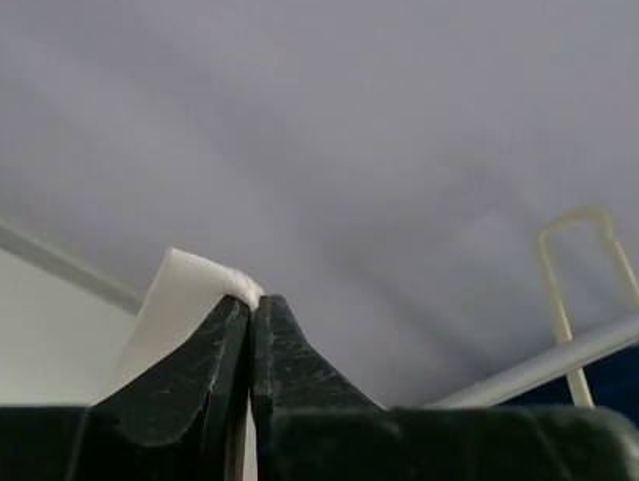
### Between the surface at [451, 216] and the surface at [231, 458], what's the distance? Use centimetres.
Approx. 56.2cm

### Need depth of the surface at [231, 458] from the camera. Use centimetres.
Approx. 9.9cm

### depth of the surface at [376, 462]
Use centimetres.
Approx. 3.2cm

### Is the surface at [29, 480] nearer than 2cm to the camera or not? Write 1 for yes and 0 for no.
0

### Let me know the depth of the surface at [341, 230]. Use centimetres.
Approx. 64.8cm

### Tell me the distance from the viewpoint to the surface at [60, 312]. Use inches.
Approx. 24.1in

